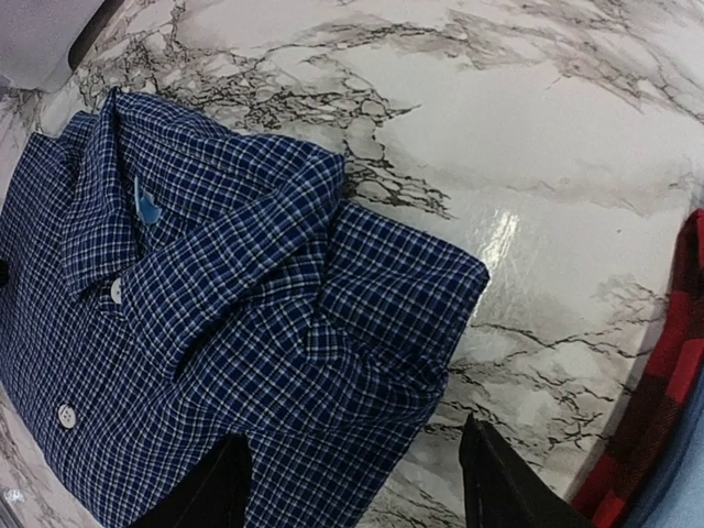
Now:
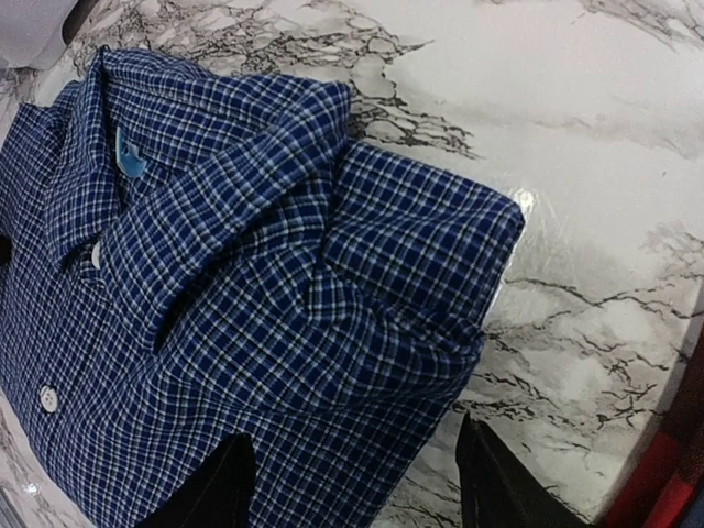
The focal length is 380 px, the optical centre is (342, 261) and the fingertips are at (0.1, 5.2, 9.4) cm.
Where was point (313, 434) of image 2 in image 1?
[308, 450]
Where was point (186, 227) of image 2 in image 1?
[204, 279]
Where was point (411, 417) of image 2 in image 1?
[389, 437]
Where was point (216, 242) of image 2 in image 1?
[231, 295]
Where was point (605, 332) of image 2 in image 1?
[556, 369]
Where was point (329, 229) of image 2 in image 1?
[324, 282]
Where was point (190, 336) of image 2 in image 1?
[208, 369]
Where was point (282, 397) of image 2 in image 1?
[285, 421]
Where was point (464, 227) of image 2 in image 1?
[436, 286]
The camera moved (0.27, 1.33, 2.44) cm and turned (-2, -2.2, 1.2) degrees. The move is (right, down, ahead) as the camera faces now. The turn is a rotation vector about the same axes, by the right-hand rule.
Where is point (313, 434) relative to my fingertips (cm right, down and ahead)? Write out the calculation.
Match in image 1: (308, 450)
Lens distortion: too large to triangulate
Depth ≈ 11.3 cm
Right of the camera ≈ -0.9 cm
Down from the camera ≈ 5.6 cm
From the fingertips = (right, down, depth) - fingertips = (-0.9, 5.6, 11.3) - (0.1, 5.2, 9.4) = (-1.0, 0.4, 1.9) cm
Would the fingertips close on that exact spot? no
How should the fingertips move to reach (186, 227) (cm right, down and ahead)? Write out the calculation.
Match in image 1: (204, 279)
Lens distortion: too large to triangulate
Depth ≈ 10.9 cm
Right of the camera ≈ -4.8 cm
Down from the camera ≈ -1.0 cm
From the fingertips = (right, down, depth) - fingertips = (-4.8, -1.0, 10.9) - (0.1, 5.2, 9.4) = (-4.9, -6.2, 1.5) cm
Would the fingertips close on that exact spot? no
